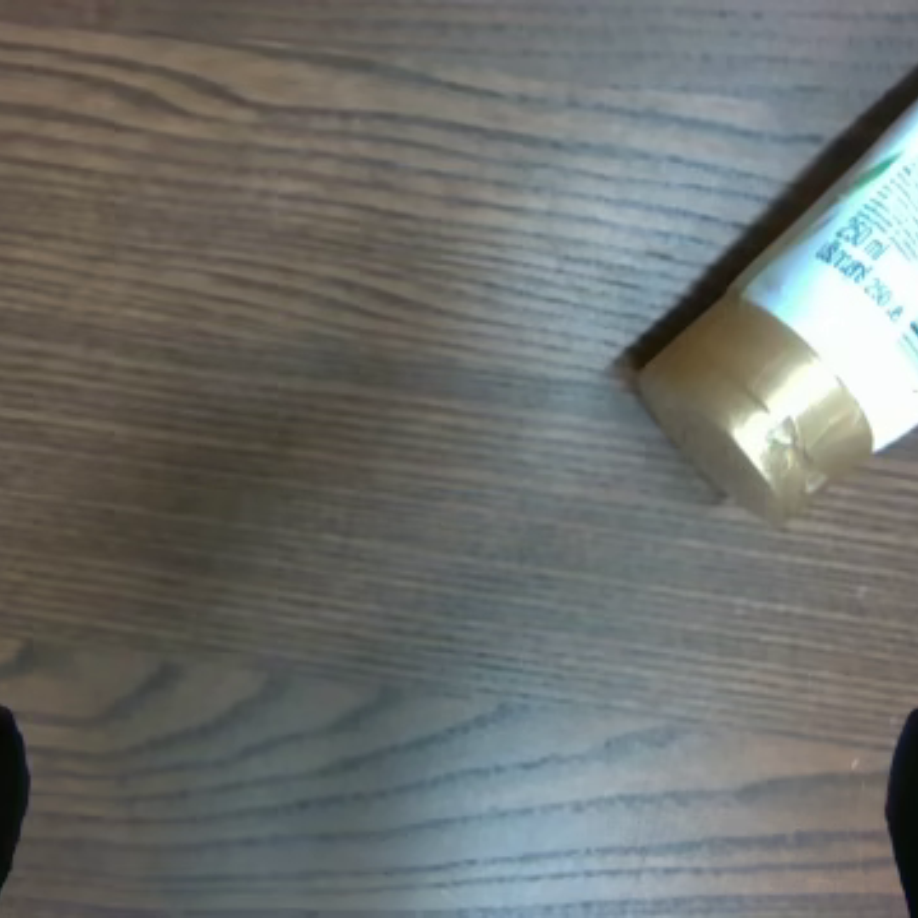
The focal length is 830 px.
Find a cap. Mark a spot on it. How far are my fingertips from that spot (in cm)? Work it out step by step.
Where the fingertips would meet: at (437, 754), depth ≈ 9.5 cm
Cap: at (750, 404), depth ≈ 17.2 cm
Ahead = object depth - fingertip depth = 17.2 - 9.5 = 7.7 cm
Right of the fingertips ≈ 6.4 cm
Down from the fingertips ≈ -4.6 cm
Distance = sqrt(ahead^2 + right^2 + down^2) = sqrt(7.7^2 + 6.4^2 + (-4.6)^2) = 11.0 cm
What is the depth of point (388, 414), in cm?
22.0
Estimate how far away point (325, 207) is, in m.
0.21
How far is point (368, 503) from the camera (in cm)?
22.4
